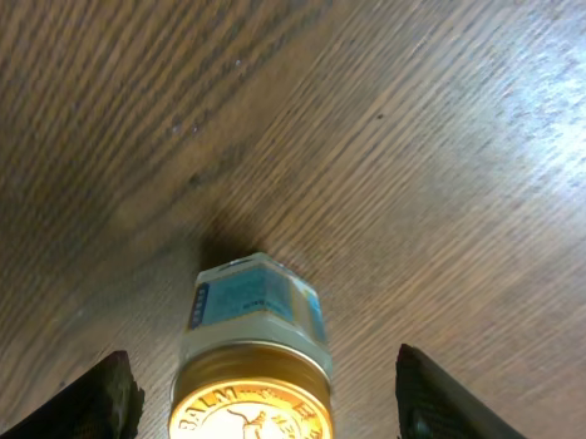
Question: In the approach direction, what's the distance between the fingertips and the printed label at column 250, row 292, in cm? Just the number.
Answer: 2.2

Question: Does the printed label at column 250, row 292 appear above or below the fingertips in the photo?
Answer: above

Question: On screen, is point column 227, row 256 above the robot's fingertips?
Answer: yes

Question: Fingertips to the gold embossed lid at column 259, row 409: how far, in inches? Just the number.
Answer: 0.3

